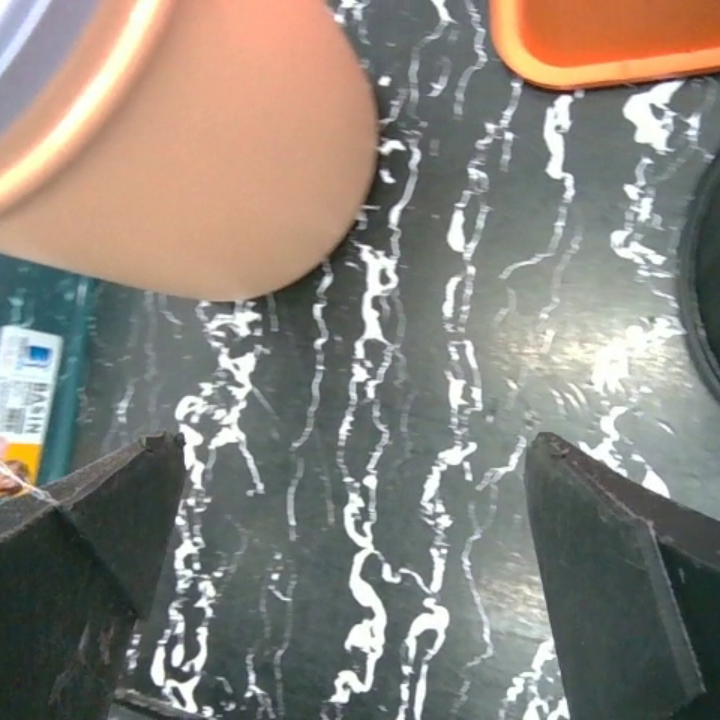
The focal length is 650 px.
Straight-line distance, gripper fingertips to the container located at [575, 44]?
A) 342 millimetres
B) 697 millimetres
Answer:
A
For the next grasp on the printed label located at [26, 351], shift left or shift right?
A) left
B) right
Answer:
A
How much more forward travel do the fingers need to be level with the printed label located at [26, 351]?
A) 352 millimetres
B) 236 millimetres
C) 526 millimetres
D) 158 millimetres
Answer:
B
